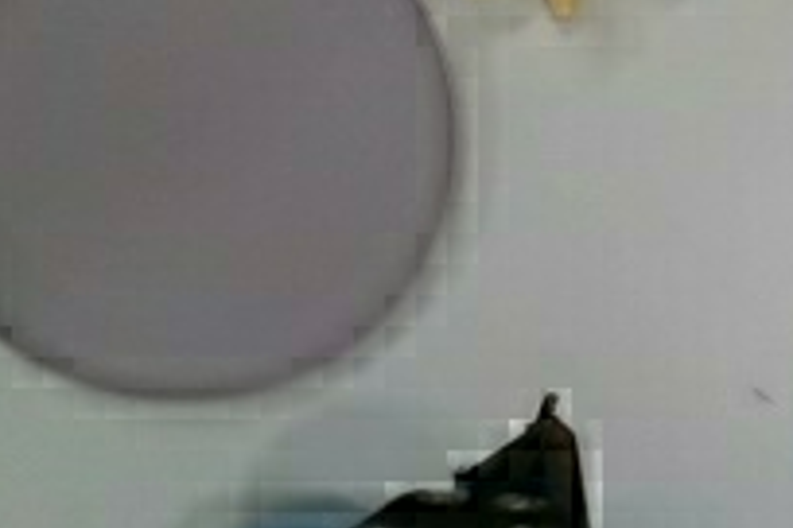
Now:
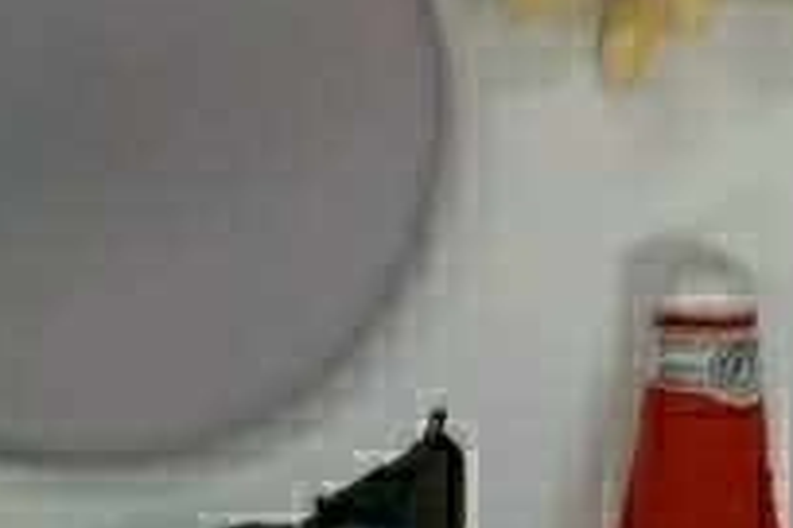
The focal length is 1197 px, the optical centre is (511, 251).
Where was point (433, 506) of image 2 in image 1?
on the gripper
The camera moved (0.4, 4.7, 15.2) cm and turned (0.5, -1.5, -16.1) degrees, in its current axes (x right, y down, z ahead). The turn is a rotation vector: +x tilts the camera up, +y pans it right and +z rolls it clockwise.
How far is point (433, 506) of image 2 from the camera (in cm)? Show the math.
Match in image 1: it moves with the camera, so can't triangulate
Estimated depth ≈ 13.2 cm
